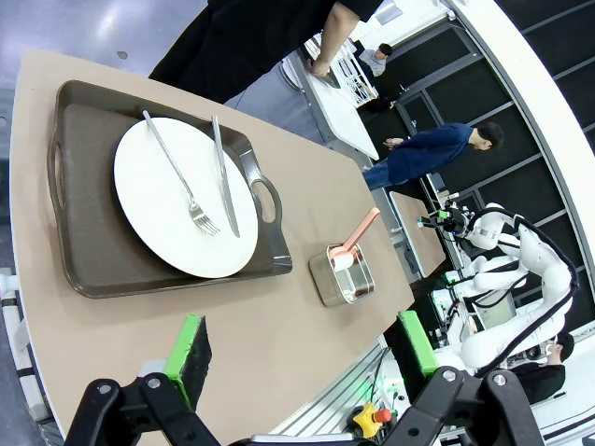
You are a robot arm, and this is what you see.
Behind pixel (x=191, y=202), at a greater camera distance, sits pixel (x=514, y=36), by two hundred eighty-three centimetres.
Pixel (x=492, y=75) has a depth from the camera of three hundred sixty-seven centimetres.
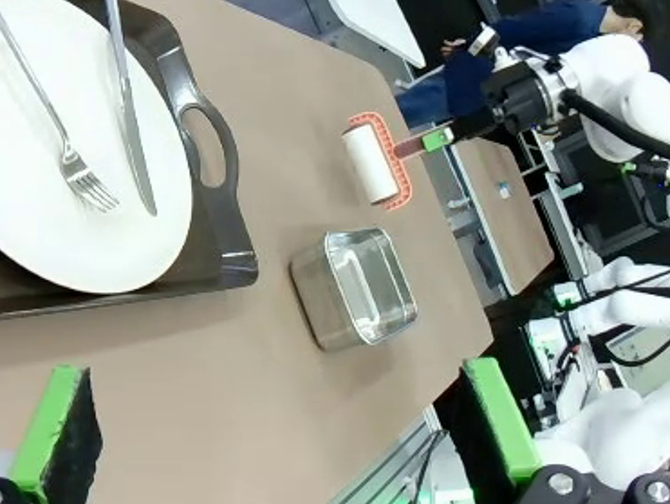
Behind pixel (x=73, y=208), at a greater camera distance, sits pixel (x=383, y=400), by thirty-three centimetres.
Pixel (x=405, y=55) has a depth from the camera of one hundred sixty-eight centimetres.
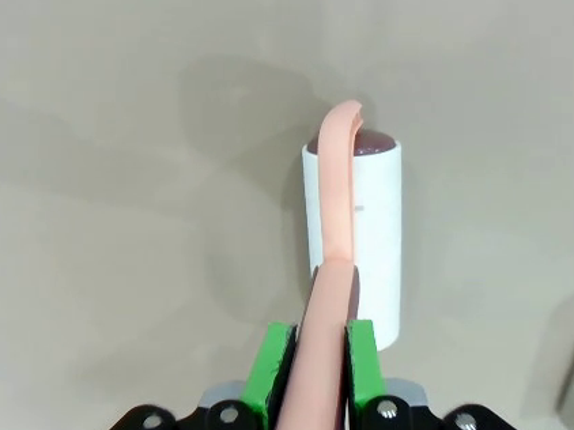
Behind pixel (x=370, y=229), at a greater camera distance, sits pixel (x=521, y=368), by fifteen centimetres.
Pixel (x=529, y=98) has a depth from the camera of twenty-seven centimetres.
